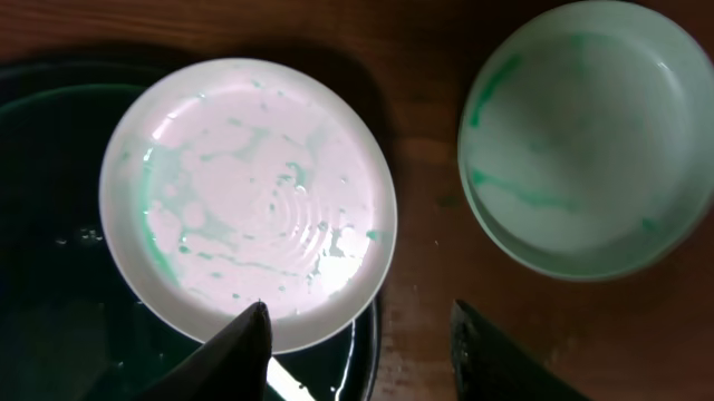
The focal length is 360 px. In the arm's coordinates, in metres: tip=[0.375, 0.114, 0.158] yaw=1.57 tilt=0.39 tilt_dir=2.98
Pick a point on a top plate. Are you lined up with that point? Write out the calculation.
Top plate: at (249, 205)
Where the gripper would land: (340, 243)
Error right in the image ≈ -0.059 m
Error up in the image ≈ 0.025 m
Image right, in the arm's axes = (cos(yaw), sin(yaw)) = (cos(1.57), sin(1.57)) = (0.001, 1.000)
Image up, in the arm's axes = (-sin(yaw), cos(yaw)) = (-1.000, 0.001)
Move = error right × image right + error up × image up = -0.059 × (0.001, 1.000) + 0.025 × (-1.000, 0.001) = (-0.025, -0.059) m
New position = tip + move = (0.375, 0.114) + (-0.025, -0.059) = (0.350, 0.055) m
Distance to move = √((-0.025)² + (-0.059)²) = 0.064 m
Lined up (within 0.02 m)? 0.064 ≥ 0.02, so no
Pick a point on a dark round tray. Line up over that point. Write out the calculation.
Dark round tray: at (87, 345)
Where the gripper would land: (340, 243)
Error right in the image ≈ -0.177 m
Error up in the image ≈ -0.076 m
Image right, in the arm's axes = (cos(yaw), sin(yaw)) = (cos(1.57), sin(1.57)) = (0.001, 1.000)
Image up, in the arm's axes = (-sin(yaw), cos(yaw)) = (-1.000, 0.001)
Move = error right × image right + error up × image up = -0.177 × (0.001, 1.000) + (-0.076) × (-1.000, 0.001) = (0.076, -0.177) m
New position = tip + move = (0.375, 0.114) + (0.076, -0.177) = (0.451, -0.063) m
Distance to move = √(0.076² + (-0.177)²) = 0.193 m
Lined up before moving (within 0.02 m)? 0.193 ≥ 0.02, so no
